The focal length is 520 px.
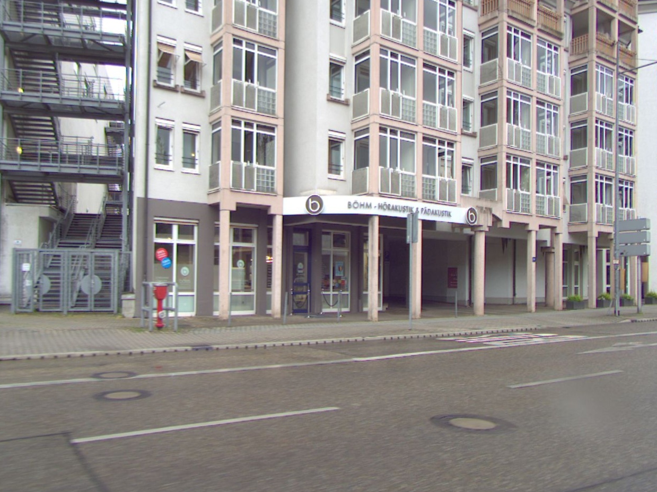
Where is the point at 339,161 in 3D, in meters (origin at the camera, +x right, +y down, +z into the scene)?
(0.37, -3.06, 19.88)

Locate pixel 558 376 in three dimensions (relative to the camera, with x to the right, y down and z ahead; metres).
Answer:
(3.52, 1.96, 8.48)

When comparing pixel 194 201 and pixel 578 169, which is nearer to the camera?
pixel 194 201

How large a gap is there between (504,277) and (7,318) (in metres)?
24.4

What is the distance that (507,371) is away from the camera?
911 cm

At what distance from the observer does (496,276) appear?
97.8 ft

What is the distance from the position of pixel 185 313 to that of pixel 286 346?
720 cm

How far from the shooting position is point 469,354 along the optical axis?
36.1 ft

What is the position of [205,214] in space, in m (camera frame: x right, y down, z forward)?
(-4.47, -1.12, 18.56)

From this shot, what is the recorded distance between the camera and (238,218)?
19.4m

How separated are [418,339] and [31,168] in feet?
57.6

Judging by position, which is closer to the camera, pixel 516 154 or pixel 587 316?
pixel 587 316

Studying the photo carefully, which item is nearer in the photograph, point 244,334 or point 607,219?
point 244,334

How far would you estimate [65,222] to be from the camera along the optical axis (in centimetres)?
2602

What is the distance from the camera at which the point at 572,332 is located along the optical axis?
15.8 metres

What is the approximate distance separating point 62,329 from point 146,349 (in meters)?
2.94

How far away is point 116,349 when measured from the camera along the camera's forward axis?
10.6 m

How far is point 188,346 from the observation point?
37.8ft

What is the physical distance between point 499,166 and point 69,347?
19.2 meters

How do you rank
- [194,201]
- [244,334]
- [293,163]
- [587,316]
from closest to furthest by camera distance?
1. [244,334]
2. [194,201]
3. [293,163]
4. [587,316]

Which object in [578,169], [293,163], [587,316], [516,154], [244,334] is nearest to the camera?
[244,334]

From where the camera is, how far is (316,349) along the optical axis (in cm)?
1179

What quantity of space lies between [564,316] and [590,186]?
939 centimetres
